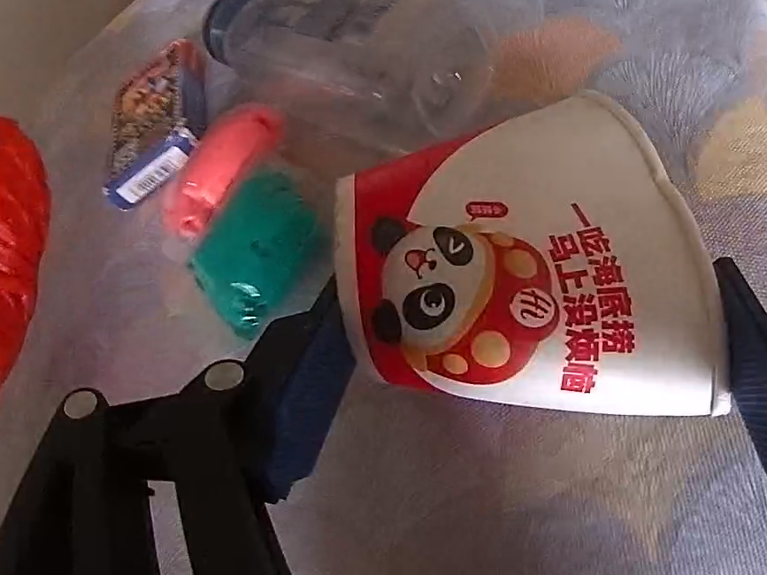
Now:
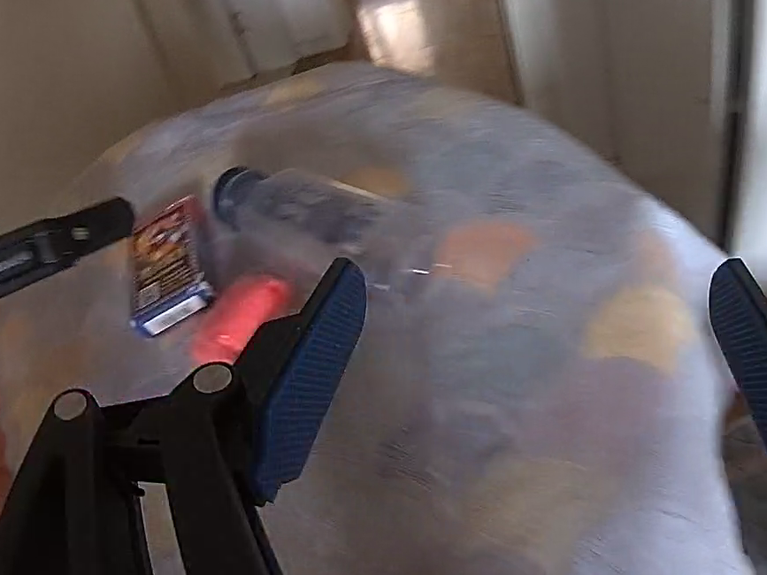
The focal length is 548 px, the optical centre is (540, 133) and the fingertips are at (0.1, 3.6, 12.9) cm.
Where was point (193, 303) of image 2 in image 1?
[173, 158]
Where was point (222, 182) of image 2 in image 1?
[214, 10]
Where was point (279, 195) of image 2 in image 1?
[273, 0]
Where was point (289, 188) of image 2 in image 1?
out of view
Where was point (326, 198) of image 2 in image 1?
out of view
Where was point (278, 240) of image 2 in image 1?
[273, 60]
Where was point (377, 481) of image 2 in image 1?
[408, 397]
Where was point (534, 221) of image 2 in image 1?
[616, 20]
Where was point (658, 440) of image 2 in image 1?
out of view
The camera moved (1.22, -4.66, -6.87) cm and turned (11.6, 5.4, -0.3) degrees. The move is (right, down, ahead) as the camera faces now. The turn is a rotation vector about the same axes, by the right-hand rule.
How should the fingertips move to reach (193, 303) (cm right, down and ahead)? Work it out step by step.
In image 1: (173, 158)
Lens distortion: too large to triangulate
Depth ≈ 25.6 cm
Right of the camera ≈ -19.9 cm
Down from the camera ≈ 9.8 cm
From the fingertips = (right, down, depth) − fingertips = (-19.9, 9.8, 25.6) − (0.1, 3.6, 12.9) = (-20.0, 6.2, 12.7) cm
Is that point where the fingertips would close? no
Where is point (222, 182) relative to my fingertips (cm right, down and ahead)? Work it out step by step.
In image 1: (214, 10)
Lens distortion: large, but it has little effect on this depth
With the camera's turn undone = (214, 10) rotated by (-11.6, -5.4, 0.3) degrees = (150, 117)
Parallax in x = 150 − 222 = -72 px
Pixels from centre = 150 − 540 = -390 px
Depth = (focal length × move right − pixels from centre × move ahead) / parallax = (548 × 1.22 − (-390) × (-6.87)) / (-72) = (668.56 − 2679.3) / (-72) = -2010.74 / (-72) = 27.9 cm
Right of the camera ≈ -18.5 cm
Down from the camera ≈ 2.9 cm
From the fingertips = (right, down, depth) − fingertips = (-18.5, 2.9, 27.9) − (0.1, 3.6, 12.9) = (-18.6, -0.7, 15.0) cm
Is that point where the fingertips would close? no
